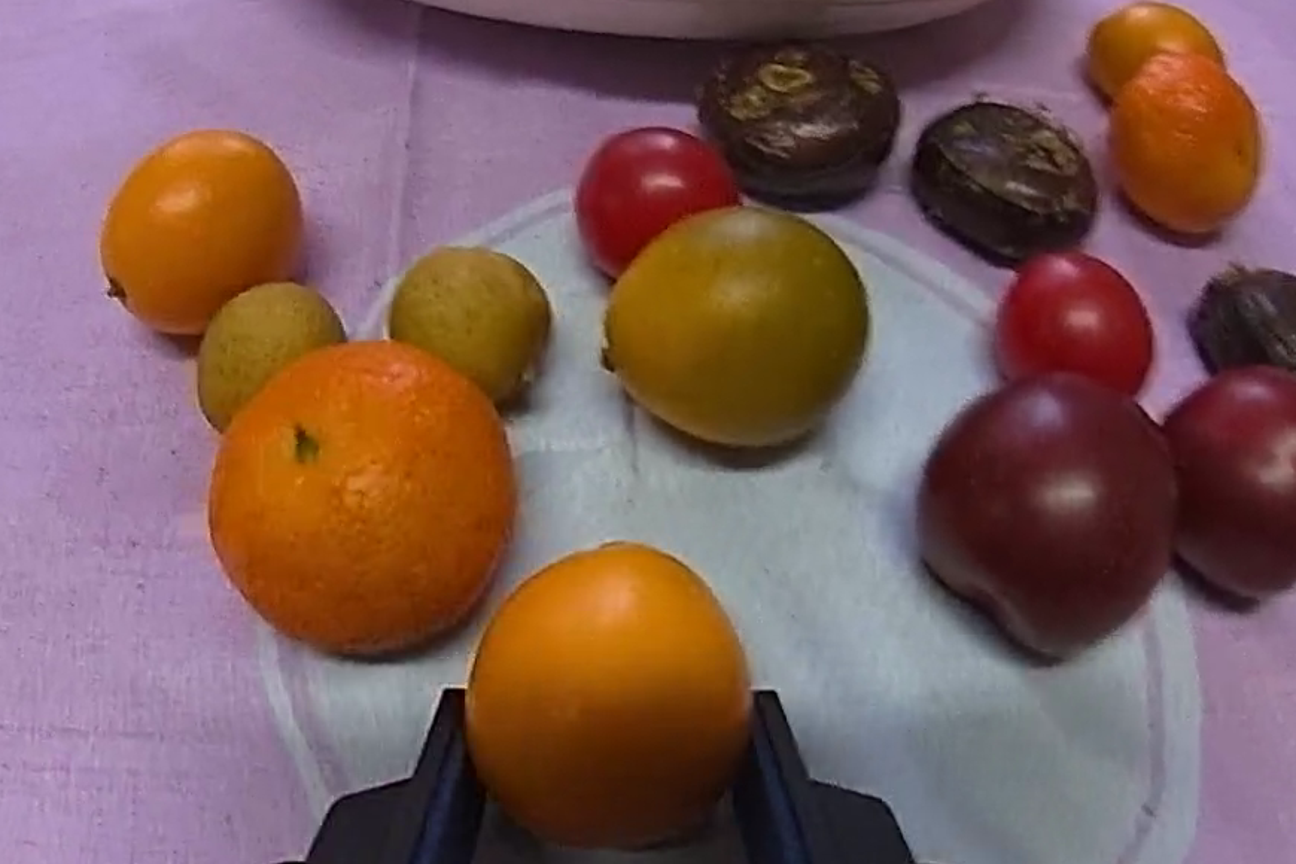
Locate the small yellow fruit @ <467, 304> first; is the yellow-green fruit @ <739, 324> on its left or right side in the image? right
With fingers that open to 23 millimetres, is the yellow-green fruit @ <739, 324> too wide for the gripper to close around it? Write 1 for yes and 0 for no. 1
